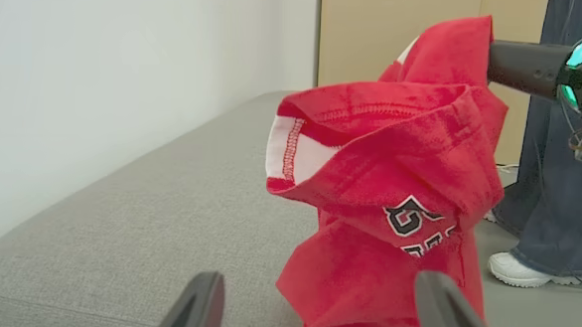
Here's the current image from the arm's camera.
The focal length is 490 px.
Operator: Find a white shoe. Give the pixel, then the depth in cm.
Robot: (523, 268), 105 cm
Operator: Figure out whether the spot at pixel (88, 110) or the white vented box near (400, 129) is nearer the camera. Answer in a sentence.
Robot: I can't find the white vented box in this picture.
